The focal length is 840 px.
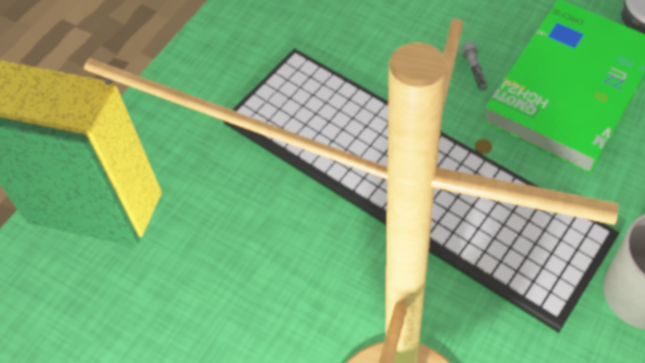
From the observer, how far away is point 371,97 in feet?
3.186

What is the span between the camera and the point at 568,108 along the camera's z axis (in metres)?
0.929

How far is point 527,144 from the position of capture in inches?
37.09

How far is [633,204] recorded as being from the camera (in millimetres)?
894

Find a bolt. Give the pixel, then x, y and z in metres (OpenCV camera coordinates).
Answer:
[474,64], at (0.180, -0.139, 0.987)

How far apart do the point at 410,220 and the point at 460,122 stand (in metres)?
0.526

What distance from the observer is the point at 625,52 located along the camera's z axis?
0.966 meters

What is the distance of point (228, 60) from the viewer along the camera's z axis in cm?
103.0

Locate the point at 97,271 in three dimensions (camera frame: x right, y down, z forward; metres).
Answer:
(-0.228, 0.091, 0.892)

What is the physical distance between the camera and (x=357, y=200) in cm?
90.2

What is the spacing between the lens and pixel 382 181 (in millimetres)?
912

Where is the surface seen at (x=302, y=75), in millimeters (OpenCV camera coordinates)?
(-23, -125, 990)
